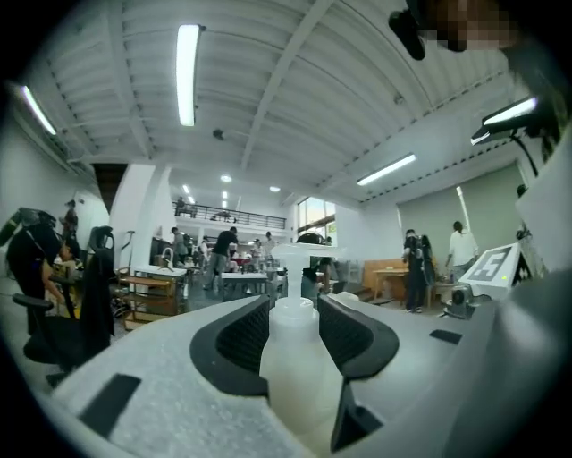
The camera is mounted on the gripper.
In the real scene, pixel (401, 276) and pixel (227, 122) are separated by 468 cm, point to point.
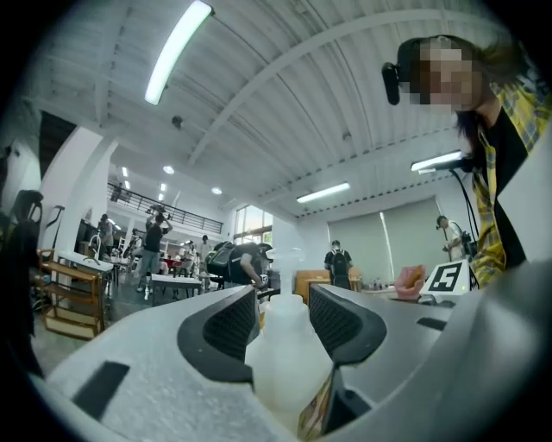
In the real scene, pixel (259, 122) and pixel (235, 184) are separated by 161 cm, point to point.
